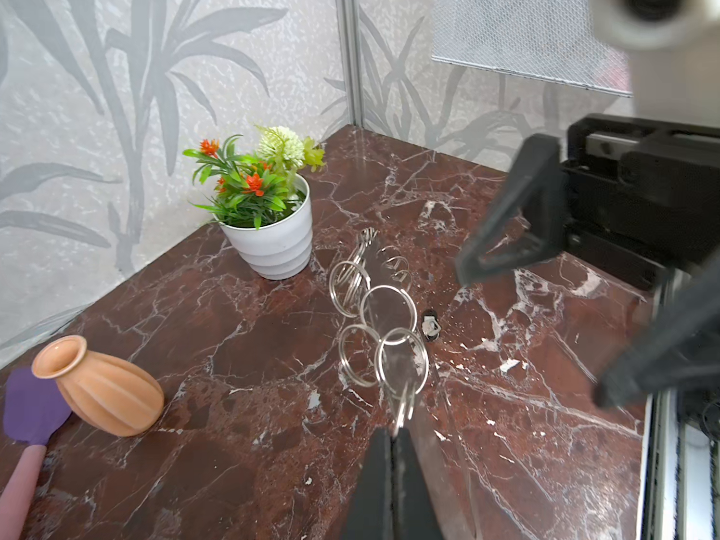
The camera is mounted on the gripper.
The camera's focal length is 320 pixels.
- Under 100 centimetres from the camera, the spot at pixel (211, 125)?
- Yes
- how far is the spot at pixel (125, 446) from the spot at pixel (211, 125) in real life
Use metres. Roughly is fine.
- distance from the spot at pixel (211, 125) to the spot at pixel (125, 446) is roughly 0.47 metres
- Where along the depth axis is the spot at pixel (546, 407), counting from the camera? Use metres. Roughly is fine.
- Along the camera's viewing axis, the spot at pixel (546, 407) is 0.36 metres out.
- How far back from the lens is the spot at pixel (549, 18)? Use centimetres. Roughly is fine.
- From the viewpoint of this photo, the spot at pixel (549, 18) is 49 centimetres away.
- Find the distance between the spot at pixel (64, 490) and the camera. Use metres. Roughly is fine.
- The spot at pixel (64, 490) is at a depth of 0.37 metres.
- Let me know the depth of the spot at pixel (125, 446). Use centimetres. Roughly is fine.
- From where the picture was taken, the spot at pixel (125, 446) is about 39 centimetres away.
